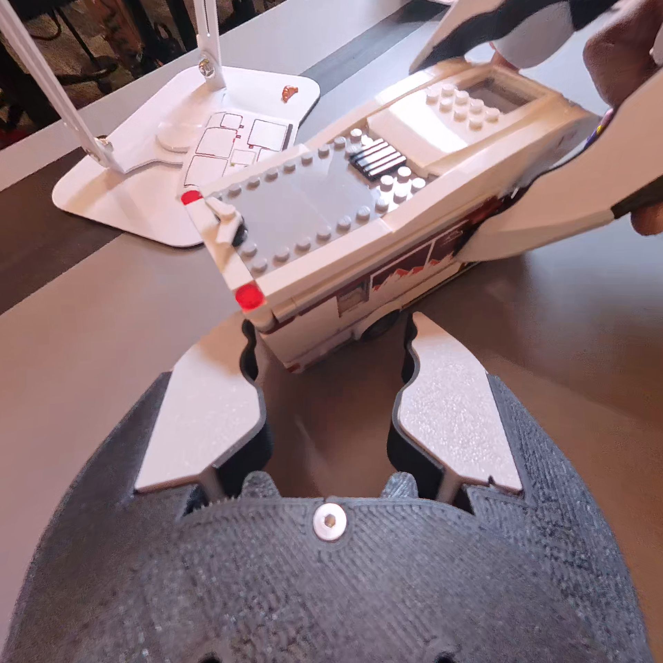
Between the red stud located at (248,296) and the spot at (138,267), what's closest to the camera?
red stud located at (248,296)

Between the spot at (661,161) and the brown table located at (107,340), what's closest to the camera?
spot at (661,161)

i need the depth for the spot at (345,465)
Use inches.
5.4

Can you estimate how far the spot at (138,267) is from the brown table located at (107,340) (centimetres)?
5.7

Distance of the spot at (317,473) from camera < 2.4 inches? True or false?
False.

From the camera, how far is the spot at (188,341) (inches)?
6.8

